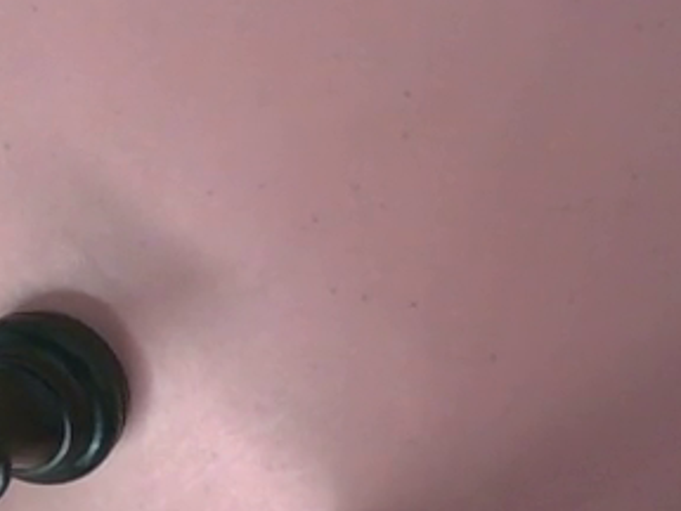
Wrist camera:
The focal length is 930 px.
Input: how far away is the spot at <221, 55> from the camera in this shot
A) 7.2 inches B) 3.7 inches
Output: B)
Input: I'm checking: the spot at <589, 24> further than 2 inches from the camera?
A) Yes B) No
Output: A)
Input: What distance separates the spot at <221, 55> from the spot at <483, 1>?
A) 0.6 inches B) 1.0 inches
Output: B)
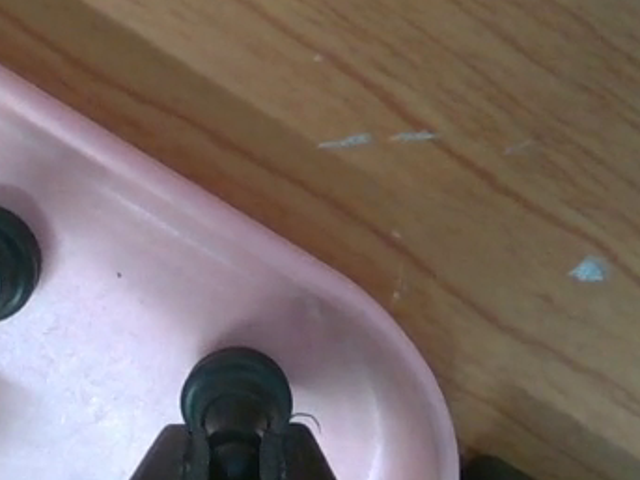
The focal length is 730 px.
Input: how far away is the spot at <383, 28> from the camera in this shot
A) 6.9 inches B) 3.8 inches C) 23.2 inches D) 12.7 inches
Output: B)
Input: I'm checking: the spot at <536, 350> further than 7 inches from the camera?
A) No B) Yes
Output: A)
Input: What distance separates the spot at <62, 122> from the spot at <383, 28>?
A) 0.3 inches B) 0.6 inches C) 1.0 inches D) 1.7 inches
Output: D)
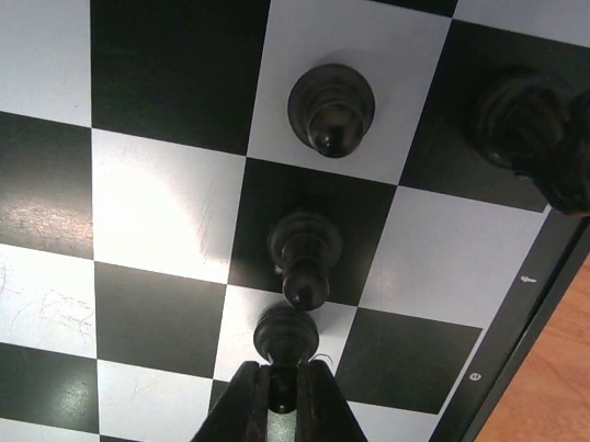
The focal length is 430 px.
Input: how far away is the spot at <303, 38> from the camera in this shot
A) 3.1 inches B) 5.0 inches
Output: A)
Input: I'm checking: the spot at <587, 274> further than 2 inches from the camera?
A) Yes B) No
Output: A)
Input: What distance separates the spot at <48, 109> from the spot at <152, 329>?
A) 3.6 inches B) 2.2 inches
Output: B)
